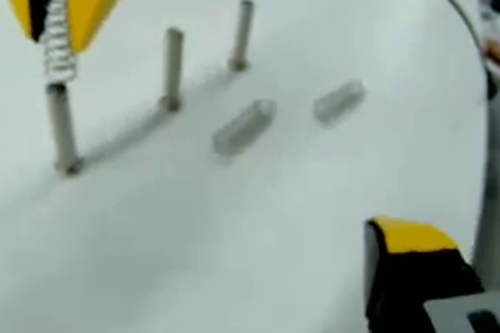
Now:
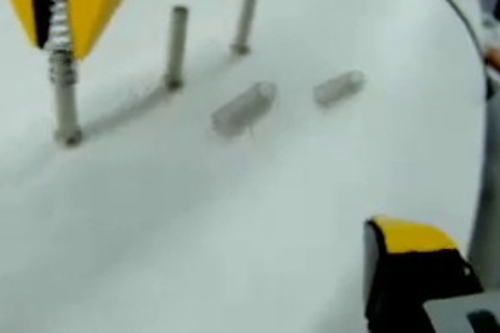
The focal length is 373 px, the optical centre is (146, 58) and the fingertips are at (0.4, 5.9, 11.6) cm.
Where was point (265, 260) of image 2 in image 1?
[266, 278]
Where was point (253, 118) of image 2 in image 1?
[253, 137]
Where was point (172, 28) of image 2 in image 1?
[169, 50]
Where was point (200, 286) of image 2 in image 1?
[202, 308]
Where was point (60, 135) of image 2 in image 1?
[60, 165]
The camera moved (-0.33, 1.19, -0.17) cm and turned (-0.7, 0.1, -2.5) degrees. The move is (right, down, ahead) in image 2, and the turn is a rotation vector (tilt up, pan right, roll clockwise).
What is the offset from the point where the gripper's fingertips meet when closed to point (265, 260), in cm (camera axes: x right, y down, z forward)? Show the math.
Same point in image 1: (266, 278)
Lens distortion: too large to triangulate
Depth ≈ 14.7 cm
Right of the camera ≈ 5.5 cm
Down from the camera ≈ 9.3 cm
From the fingertips = (right, down, depth) - fingertips = (5.5, 9.3, 14.7) - (0.4, 5.9, 11.6) = (5.1, 3.4, 3.1) cm
Would the fingertips close on that exact spot? no
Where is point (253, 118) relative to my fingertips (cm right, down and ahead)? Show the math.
Same point in image 1: (253, 137)
Lens distortion: small
With the camera's turn undone = (253, 137) rotated by (0.7, -0.1, 2.5) degrees = (249, 137)
Parallax in y = 137 - 118 = 19 px
Pixels from centre = 137 - 58 = 79 px
Depth = (focal length · move down - pixels from centre · move ahead) / parallax = (373 · 1.19 - 79 · (-0.17)) / 19 = (443.87 - (-13.43)) / 19 = 457.3 / 19 = 24.1 cm
Right of the camera ≈ 7.1 cm
Down from the camera ≈ 4.1 cm
From the fingertips = (right, down, depth) - fingertips = (7.1, 4.1, 24.1) - (0.4, 5.9, 11.6) = (6.7, -1.8, 12.5) cm
Would the fingertips close on that exact spot? no
